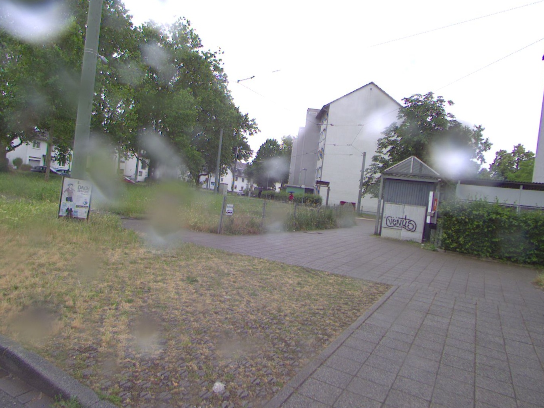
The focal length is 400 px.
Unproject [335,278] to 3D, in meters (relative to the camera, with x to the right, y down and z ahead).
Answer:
(1.16, 1.32, 7.42)

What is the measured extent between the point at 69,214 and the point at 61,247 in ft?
6.81

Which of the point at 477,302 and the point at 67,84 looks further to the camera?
the point at 67,84

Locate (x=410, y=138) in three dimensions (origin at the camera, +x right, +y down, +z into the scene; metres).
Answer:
(13.12, -6.03, 38.57)

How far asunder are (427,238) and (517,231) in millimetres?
4061

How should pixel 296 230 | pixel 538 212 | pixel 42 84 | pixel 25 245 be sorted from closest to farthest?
pixel 25 245 → pixel 538 212 → pixel 296 230 → pixel 42 84

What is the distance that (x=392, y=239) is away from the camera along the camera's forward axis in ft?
51.8

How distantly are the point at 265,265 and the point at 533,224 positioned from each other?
336 inches

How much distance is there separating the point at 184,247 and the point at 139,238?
4.27ft

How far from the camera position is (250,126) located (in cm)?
4704

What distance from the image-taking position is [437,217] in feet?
44.1

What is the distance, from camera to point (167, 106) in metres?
38.2

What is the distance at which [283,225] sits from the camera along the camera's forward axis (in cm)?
1552

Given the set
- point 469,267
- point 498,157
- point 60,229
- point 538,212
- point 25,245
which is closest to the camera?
point 25,245

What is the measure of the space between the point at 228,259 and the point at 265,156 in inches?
2687

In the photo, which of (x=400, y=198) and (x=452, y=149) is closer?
(x=400, y=198)

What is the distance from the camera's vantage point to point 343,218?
21687mm

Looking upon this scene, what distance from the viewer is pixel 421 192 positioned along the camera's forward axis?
52.6 feet

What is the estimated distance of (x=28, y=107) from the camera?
25146 millimetres

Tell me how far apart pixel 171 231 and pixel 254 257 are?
380 centimetres

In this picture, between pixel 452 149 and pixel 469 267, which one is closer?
pixel 469 267

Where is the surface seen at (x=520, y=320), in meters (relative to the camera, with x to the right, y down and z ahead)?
(3.57, 1.62, 5.96)

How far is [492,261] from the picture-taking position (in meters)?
12.0
